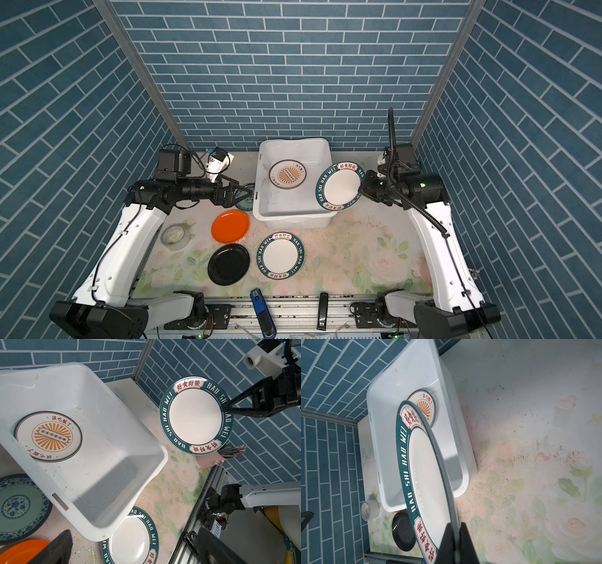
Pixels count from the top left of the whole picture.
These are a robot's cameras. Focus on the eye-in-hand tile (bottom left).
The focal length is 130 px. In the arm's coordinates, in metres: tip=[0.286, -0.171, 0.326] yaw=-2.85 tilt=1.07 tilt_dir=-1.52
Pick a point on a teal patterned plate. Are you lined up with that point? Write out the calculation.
Teal patterned plate: pixel (8, 506)
Going straight down, the gripper lands at: (94, 542)
Offset right in the image ≈ -0.191 m
Offset up in the image ≈ 0.074 m
Image right, in the arm's axes = (cos(yaw), sin(yaw)) = (cos(-2.85), sin(-2.85)) = (-0.958, -0.287)
Image up, in the arm's axes = (-sin(yaw), cos(yaw)) = (0.287, -0.958)
Move = offset right * image right + offset up * image up = -0.191 * (-0.958, -0.287) + 0.074 * (0.287, -0.958) = (0.204, -0.016) m
Target = tip + move = (0.286, -0.171) + (0.204, -0.016) = (0.490, -0.187) m
Length of the move = sqrt(0.204^2 + (-0.016)^2) = 0.205 m
Lined up (within 0.02 m)? 0.205 >= 0.02, so no
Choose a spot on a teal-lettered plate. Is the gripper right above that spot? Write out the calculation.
Teal-lettered plate: pixel (194, 414)
Going straight down, the gripper lands at: (94, 542)
Offset right in the image ≈ 0.170 m
Offset up in the image ≈ 0.234 m
Image right, in the arm's axes = (cos(yaw), sin(yaw)) = (cos(-2.85), sin(-2.85)) = (-0.958, -0.287)
Image up, in the arm's axes = (-sin(yaw), cos(yaw)) = (0.287, -0.958)
Move = offset right * image right + offset up * image up = 0.170 * (-0.958, -0.287) + 0.234 * (0.287, -0.958) = (-0.096, -0.273) m
Target = tip + move = (0.286, -0.171) + (-0.096, -0.273) = (0.190, -0.444) m
Length of the move = sqrt((-0.096)^2 + (-0.273)^2) = 0.289 m
Lined up (within 0.02 m)? 0.289 >= 0.02, so no
